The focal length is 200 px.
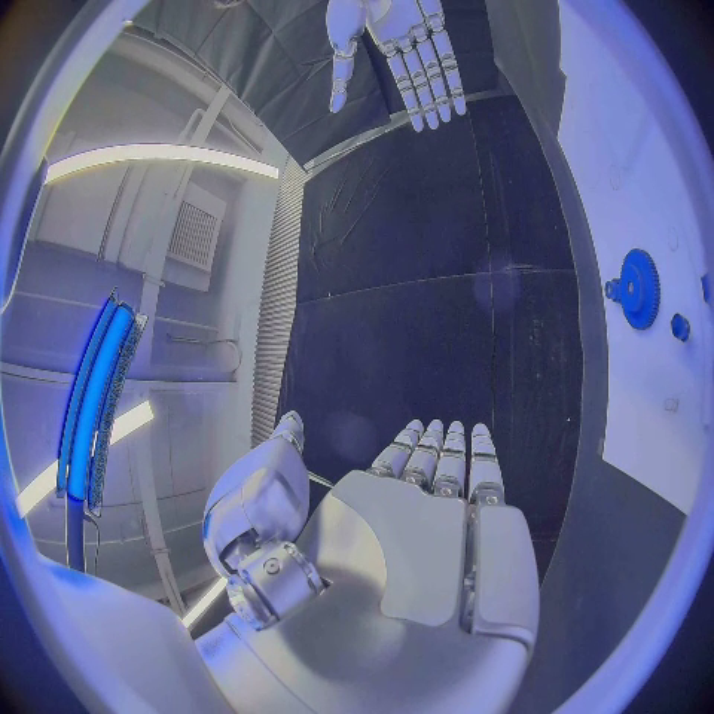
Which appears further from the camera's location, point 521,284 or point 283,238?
point 283,238

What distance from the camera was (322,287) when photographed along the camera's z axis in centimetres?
98.1

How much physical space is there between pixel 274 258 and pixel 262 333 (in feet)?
1.393

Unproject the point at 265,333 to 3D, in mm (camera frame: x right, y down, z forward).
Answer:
(-610, -129, 1220)

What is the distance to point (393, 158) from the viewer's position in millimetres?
805

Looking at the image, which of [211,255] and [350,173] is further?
[211,255]

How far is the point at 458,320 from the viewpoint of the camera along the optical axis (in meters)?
0.664

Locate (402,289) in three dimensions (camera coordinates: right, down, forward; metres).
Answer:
(0.168, -0.220, 0.767)

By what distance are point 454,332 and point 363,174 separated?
0.796 m

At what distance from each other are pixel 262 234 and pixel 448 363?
1543mm

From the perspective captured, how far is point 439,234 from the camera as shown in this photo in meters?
0.698

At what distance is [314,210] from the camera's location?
41.84 inches

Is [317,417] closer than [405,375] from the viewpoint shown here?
No

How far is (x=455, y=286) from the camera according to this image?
2.202ft

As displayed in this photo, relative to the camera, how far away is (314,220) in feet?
3.452

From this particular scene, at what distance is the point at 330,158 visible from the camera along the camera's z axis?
1038mm

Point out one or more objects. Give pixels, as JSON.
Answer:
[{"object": "gear", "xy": [641, 287]}]

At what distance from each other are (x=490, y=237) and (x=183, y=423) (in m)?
2.222
